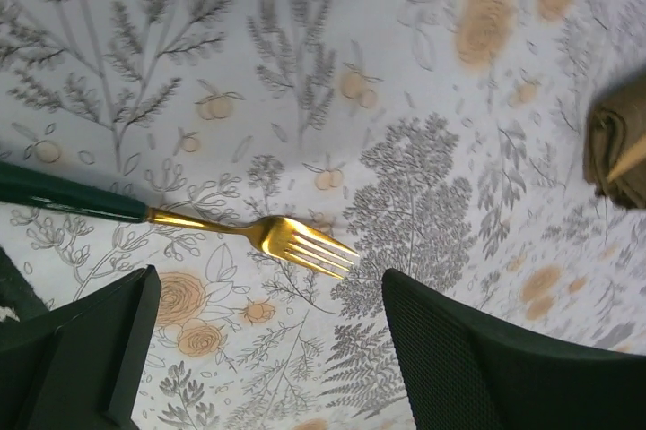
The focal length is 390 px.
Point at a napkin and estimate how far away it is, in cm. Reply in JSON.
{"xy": [619, 144], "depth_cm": 22.2}
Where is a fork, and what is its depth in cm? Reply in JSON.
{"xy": [286, 236], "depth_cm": 20.5}
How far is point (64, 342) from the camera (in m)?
0.08
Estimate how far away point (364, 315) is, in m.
0.27
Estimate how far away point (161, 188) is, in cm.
17.1
